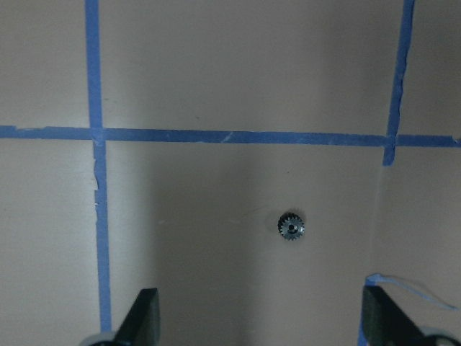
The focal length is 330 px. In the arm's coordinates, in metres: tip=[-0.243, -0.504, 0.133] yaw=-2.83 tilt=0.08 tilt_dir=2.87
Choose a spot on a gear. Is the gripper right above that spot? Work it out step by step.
Gear: pixel (290, 223)
Spot straight below the gripper: (237, 217)
Gap right in the image ≈ 0.045 m
Gap up in the image ≈ -0.006 m
Image right, in the arm's axes = (cos(yaw), sin(yaw)) = (cos(-2.83), sin(-2.83)) = (-0.952, -0.307)
Image up, in the arm's axes = (-sin(yaw), cos(yaw)) = (0.307, -0.952)
Move = gap right × image right + gap up × image up = 0.045 × (-0.952, -0.307) + (-0.006) × (0.307, -0.952) = (-0.045, -0.008) m
New position = tip + move = (-0.243, -0.504) + (-0.045, -0.008) = (-0.288, -0.512) m
Distance to move = √((-0.045)² + (-0.008)²) = 0.046 m
Lined up (within 0.02 m)? 0.046 ≥ 0.02, so no
